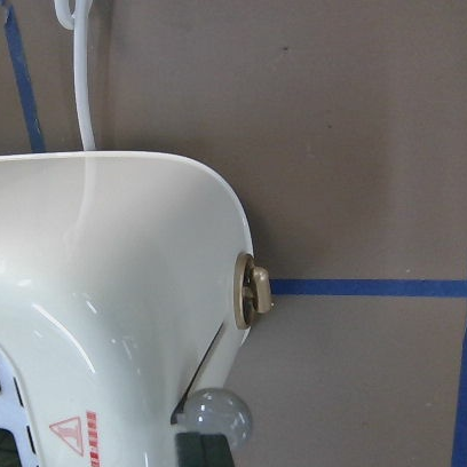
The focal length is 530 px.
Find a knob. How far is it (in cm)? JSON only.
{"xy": [213, 416], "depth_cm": 18.0}
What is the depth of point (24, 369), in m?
0.175
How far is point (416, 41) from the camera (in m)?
0.238
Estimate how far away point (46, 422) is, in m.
0.183
